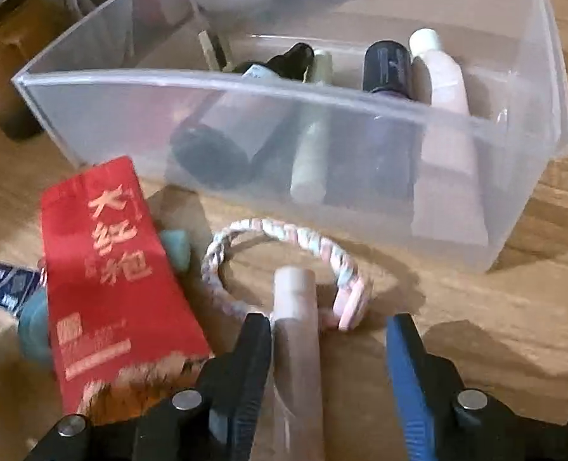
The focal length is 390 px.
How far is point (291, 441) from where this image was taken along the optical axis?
106 mm

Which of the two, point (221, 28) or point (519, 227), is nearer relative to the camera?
point (519, 227)

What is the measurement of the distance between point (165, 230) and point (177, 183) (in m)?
0.034

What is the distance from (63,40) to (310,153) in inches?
7.11

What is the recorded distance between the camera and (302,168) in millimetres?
135

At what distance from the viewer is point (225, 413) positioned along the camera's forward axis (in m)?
0.075

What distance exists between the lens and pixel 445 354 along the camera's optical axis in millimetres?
124

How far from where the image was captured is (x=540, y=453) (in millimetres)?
56

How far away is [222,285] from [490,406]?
115mm

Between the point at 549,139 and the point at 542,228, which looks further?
the point at 542,228

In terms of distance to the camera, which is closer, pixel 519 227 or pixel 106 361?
pixel 106 361

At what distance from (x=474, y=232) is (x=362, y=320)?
0.051 meters

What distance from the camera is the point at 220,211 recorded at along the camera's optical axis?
18.4cm

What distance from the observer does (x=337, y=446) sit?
114mm

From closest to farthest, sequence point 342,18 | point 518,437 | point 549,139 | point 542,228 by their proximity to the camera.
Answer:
point 518,437, point 549,139, point 542,228, point 342,18

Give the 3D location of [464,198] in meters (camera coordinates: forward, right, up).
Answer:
(0.109, 0.054, 0.010)

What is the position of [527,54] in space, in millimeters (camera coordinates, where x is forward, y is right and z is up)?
(156, 122, 91)

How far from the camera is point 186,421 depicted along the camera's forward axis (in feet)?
0.235

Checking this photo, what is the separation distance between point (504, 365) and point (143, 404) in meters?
0.120

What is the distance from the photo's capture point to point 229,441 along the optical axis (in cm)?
7.0

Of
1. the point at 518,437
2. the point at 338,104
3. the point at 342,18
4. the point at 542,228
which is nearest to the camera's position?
the point at 518,437

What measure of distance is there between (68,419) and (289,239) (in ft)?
0.358

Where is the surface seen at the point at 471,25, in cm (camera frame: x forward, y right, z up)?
(19.3, 11.0, 12.5)
